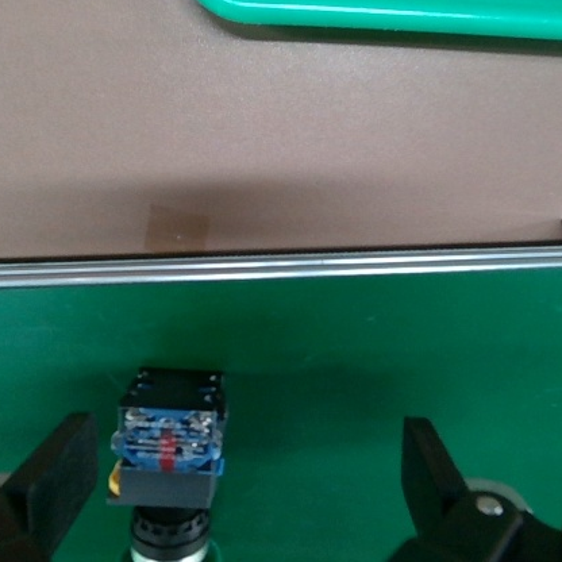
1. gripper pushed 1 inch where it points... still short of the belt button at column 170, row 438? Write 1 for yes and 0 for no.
0
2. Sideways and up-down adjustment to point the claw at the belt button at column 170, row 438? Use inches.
Shift it 1.1 inches left and 0.3 inches down.
